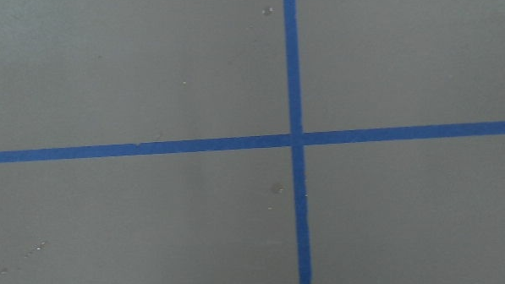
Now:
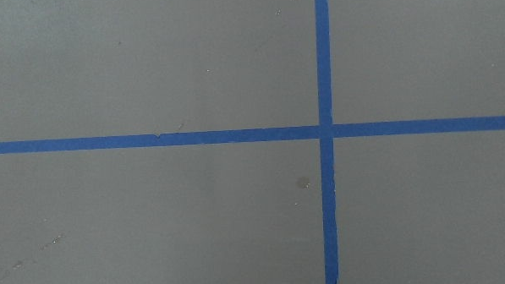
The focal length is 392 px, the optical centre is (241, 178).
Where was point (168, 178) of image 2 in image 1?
[148, 186]
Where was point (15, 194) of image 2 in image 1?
[0, 204]
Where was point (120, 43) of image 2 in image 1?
[101, 57]
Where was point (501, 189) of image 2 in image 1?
[461, 192]
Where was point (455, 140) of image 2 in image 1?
[418, 146]
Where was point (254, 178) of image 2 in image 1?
[230, 185]
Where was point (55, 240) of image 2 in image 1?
[39, 247]
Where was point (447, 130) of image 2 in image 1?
[410, 137]
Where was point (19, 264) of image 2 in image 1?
[4, 271]
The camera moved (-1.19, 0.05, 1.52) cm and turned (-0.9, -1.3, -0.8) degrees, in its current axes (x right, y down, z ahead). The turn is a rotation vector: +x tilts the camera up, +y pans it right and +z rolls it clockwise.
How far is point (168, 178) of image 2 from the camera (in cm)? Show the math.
Match in image 1: (148, 186)
Lens distortion: small
With the camera's turn undone = (148, 186) rotated by (0.9, 1.3, 0.8) degrees = (157, 179)
Shift in x = 157 - 168 = -11 px
Pixels from centre = 157 - 241 = -84 px
Depth = (focal length · move right - pixels from centre · move ahead) / shift = (392 · (-1.19) - (-84) · 1.52) / (-11) = (-466.48 - (-127.68)) / (-11) = -338.8 / (-11) = 30.8 cm
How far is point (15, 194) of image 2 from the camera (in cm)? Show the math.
Match in image 1: (0, 204)
Lens distortion: small
With the camera's turn undone = (0, 204) rotated by (0.9, 1.3, 0.8) degrees = (12, 194)
Shift in x = 12 - 15 = -3 px, too small to triangulate
Depth ≈ 33.4 cm
